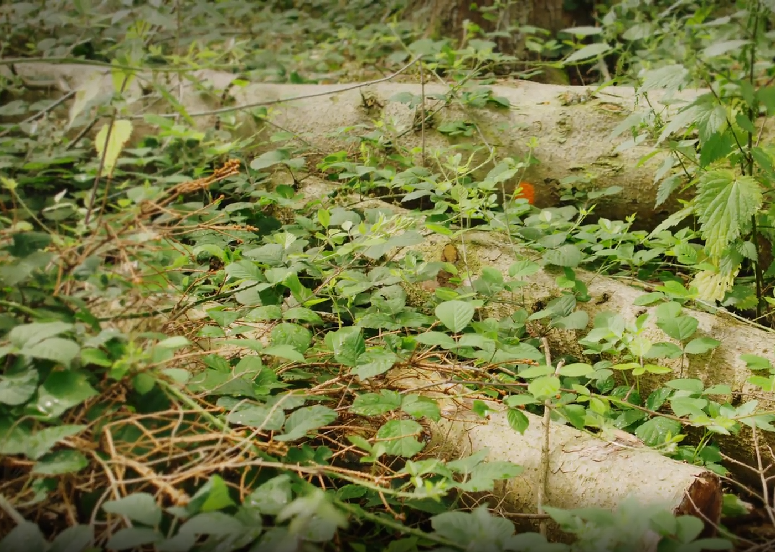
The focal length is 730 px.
depth from camera for the fallen log near x=563, y=463
Approximately 897mm.
Less than 1000mm from the camera: is that where the spot at x=127, y=277 is? Return a boolean.
True
The spot at x=29, y=290 — depth?
Approximately 767mm.
Is the spot at x=602, y=471 in excess of 1700mm from the lens? Return a boolean.
False
How far from the camera would you say the spot at x=407, y=434 is?
Approximately 837mm.
Measure the straight-line distance from the spot at x=127, y=277 to the fallen log near x=563, y=463.
Approximately 556mm.
